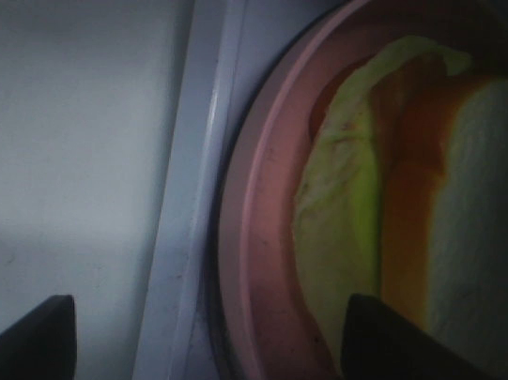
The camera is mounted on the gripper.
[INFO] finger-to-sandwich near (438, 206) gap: 11.7 cm.
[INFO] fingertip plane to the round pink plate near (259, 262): 6.9 cm.
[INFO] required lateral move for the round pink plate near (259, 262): Right.
